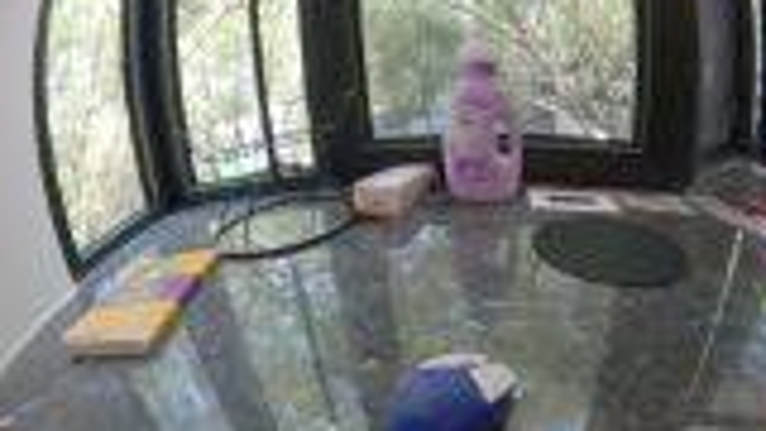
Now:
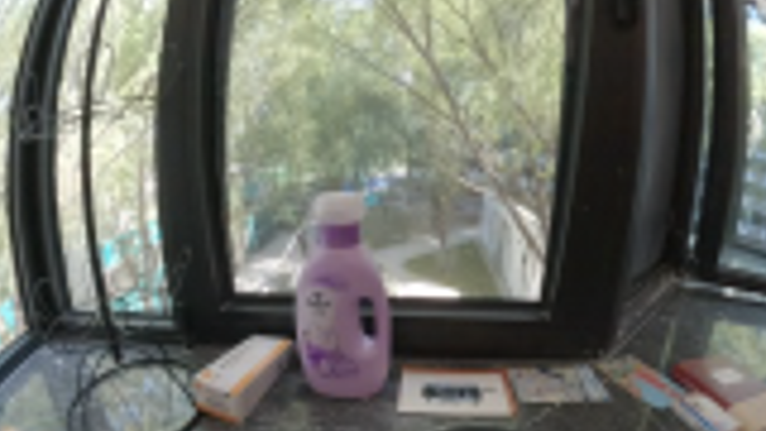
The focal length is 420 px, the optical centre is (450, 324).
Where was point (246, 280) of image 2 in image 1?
[382, 130]
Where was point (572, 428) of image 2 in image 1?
[670, 224]
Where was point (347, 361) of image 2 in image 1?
[488, 169]
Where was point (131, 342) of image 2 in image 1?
[270, 192]
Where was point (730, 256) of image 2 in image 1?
out of view
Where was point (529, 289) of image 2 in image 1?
[623, 134]
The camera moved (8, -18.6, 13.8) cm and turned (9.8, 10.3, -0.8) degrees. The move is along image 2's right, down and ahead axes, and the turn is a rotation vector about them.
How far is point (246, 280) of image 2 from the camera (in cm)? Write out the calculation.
Match in image 1: (382, 130)
Lens distortion: too large to triangulate
Depth by eye ≈ 66.4 cm
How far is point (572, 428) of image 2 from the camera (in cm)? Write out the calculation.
Match in image 1: (670, 224)
Lens distortion: too large to triangulate
Depth by eye ≈ 53.0 cm
